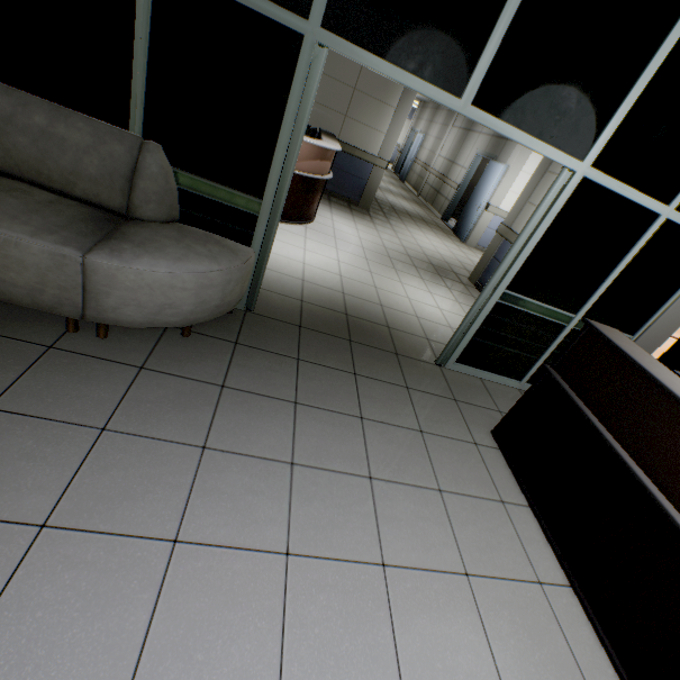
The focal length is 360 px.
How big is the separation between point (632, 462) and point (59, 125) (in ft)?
12.8

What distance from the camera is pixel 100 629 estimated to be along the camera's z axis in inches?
49.7

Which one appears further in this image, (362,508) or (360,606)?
(362,508)

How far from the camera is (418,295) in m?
5.20

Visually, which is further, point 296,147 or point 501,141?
point 501,141

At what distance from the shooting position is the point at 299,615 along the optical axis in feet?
4.95

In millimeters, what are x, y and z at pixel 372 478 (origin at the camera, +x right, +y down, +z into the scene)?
(203, 858, 2227)

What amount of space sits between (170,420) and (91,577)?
80cm

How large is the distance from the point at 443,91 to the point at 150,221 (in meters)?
2.17

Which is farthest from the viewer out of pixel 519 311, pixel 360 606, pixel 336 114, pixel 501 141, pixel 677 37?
pixel 501 141

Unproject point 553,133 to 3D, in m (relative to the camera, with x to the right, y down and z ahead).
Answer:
(1.54, -1.49, 2.57)

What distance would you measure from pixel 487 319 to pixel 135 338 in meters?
2.98

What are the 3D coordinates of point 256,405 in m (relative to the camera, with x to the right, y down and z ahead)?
(-0.54, 0.43, 2.36)

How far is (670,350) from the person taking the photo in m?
3.72

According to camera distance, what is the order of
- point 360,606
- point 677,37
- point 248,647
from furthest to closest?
point 677,37 > point 360,606 > point 248,647

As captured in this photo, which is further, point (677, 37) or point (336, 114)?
point (336, 114)

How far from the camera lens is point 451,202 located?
11.3 m

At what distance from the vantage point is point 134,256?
2111 mm

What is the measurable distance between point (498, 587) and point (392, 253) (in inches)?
211

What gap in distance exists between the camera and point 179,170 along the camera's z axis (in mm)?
2562

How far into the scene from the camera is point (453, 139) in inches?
492

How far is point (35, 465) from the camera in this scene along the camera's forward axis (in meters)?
1.60

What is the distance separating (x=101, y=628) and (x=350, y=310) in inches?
125
